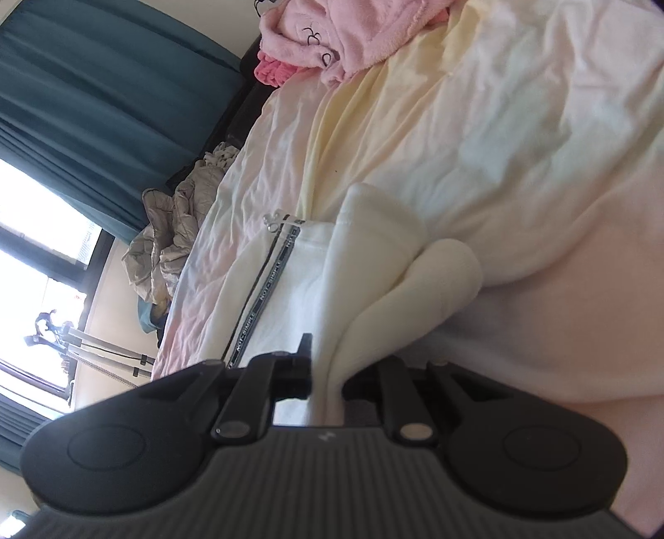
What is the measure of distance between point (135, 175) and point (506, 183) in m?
1.621

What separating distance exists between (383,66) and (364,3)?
97 mm

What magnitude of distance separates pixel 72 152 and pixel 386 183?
1.624m

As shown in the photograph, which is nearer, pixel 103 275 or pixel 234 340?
pixel 234 340

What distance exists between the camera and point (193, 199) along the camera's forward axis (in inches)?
42.46

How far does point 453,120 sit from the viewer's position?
0.208m

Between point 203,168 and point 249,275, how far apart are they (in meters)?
1.002

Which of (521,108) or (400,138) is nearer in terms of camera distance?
(521,108)

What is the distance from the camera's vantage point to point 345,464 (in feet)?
0.158

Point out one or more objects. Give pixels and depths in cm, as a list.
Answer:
- crumpled pink fleece garment [328,37]: 42.2 cm

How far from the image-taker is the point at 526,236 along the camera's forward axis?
13.6 centimetres

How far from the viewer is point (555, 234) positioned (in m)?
0.122

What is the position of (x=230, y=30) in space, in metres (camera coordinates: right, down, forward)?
(-0.515, -1.288, 1.252)

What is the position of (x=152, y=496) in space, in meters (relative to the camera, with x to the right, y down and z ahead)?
(-0.028, 0.038, 0.034)

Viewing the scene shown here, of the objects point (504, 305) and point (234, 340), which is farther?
point (234, 340)

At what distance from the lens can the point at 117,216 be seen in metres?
1.230

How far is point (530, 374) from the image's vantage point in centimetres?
11.2

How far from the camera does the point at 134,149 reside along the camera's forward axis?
4.184 feet
